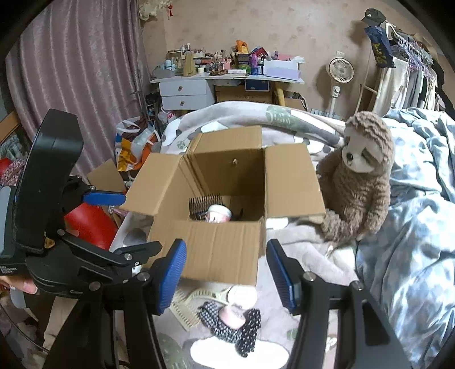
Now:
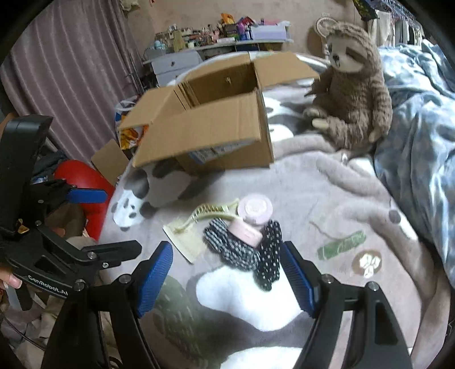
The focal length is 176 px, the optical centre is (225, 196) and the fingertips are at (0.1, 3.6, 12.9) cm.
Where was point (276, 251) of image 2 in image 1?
[254, 334]
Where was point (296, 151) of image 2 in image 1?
[287, 243]
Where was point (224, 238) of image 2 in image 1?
[215, 320]
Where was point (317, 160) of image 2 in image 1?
[304, 255]
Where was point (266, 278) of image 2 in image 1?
[244, 351]
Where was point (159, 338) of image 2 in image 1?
out of view
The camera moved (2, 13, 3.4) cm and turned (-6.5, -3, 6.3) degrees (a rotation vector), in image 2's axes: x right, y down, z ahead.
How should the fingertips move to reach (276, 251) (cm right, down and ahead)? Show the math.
Same point in image 1: (254, 334)
Lens distortion: too large to triangulate
Estimated depth ≈ 21.8 cm
Right of the camera ≈ 6.7 cm
Down from the camera ≈ 7.3 cm
Offset = (right, down, depth) - fingertips = (6.7, 7.3, 21.8) - (0.1, 3.6, 12.9) = (6.6, 3.7, 8.9) cm
Between the fingers? no
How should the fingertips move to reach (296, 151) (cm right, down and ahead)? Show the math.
Same point in image 1: (287, 243)
Lens distortion: too large to triangulate
Estimated depth ≈ 30.3 cm
Right of the camera ≈ 13.2 cm
Down from the camera ≈ -8.4 cm
Offset = (right, down, depth) - fingertips = (13.2, -8.4, 30.3) - (0.1, 3.6, 12.9) = (13.1, -12.0, 17.4) cm
Between the fingers? no
